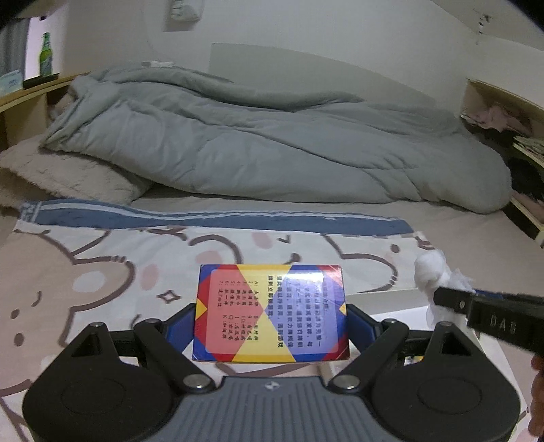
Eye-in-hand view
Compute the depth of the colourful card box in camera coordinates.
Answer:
4.9 inches
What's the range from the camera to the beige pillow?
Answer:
16.1 inches
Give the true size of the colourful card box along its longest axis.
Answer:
3.1 inches
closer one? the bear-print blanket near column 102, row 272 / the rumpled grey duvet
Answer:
the bear-print blanket
